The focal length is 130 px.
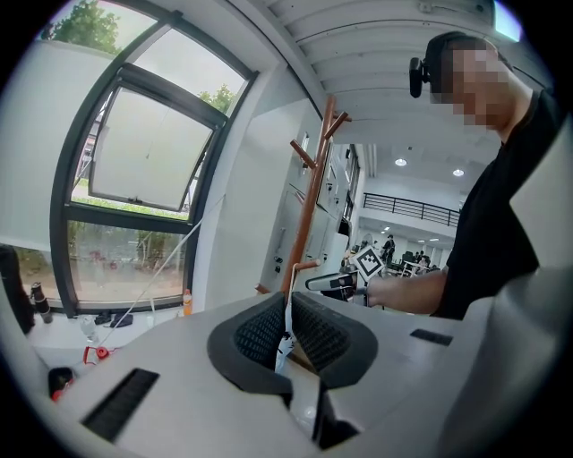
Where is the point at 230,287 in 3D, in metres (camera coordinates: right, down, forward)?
(-0.293, 0.309, 0.634)

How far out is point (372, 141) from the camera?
1.472 m

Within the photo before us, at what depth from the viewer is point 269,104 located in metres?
0.838

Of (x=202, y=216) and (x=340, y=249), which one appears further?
(x=340, y=249)

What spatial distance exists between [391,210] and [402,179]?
5.373ft

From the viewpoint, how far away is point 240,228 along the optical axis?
2.081 feet

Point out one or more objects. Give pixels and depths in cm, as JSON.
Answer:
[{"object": "pole", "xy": [309, 215], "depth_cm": 37.5}]

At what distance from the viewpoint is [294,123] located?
0.532m

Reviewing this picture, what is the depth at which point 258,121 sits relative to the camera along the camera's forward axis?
69.8 centimetres

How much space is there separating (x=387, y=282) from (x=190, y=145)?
1.392m

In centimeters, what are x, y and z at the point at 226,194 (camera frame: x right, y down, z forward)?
(-35.8, -19.7, 75.1)

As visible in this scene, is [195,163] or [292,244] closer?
[292,244]

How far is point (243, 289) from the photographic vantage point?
22.73 inches

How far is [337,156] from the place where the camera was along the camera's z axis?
2.955 ft

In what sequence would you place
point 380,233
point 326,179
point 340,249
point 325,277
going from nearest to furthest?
point 325,277
point 326,179
point 340,249
point 380,233

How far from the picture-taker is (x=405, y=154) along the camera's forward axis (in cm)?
412.9

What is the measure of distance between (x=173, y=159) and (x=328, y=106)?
43.16 inches

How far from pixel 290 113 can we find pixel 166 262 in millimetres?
994
